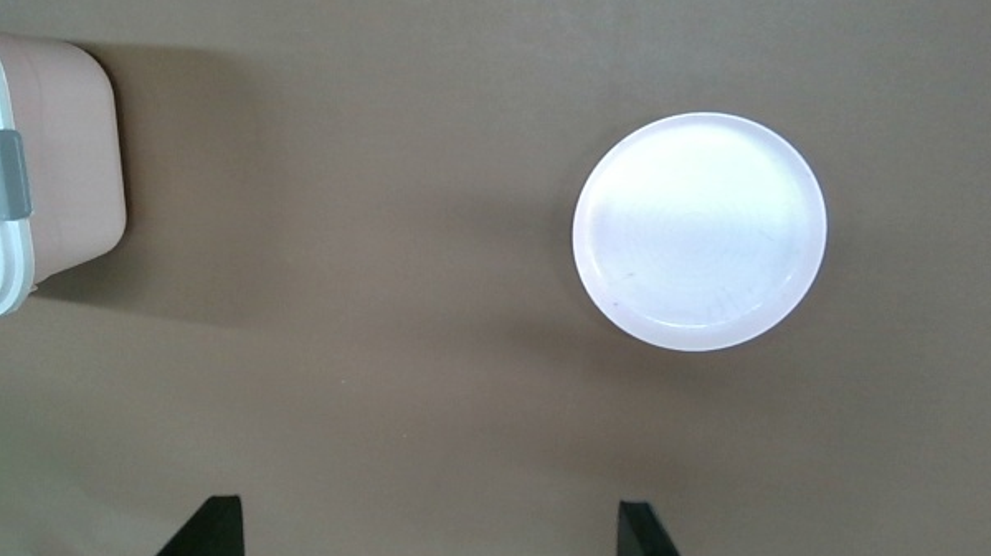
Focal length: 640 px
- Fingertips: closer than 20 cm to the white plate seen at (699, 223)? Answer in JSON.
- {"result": false}
